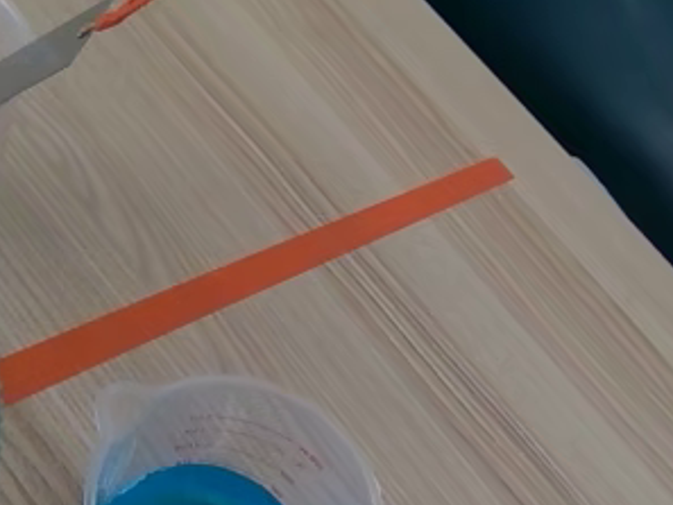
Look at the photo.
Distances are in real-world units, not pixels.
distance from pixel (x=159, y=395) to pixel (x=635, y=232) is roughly 39.6 centimetres
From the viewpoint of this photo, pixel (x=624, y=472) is 45.1 centimetres away.
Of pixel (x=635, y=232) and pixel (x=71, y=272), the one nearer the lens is pixel (x=71, y=272).
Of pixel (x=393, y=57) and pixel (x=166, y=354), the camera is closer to pixel (x=166, y=354).
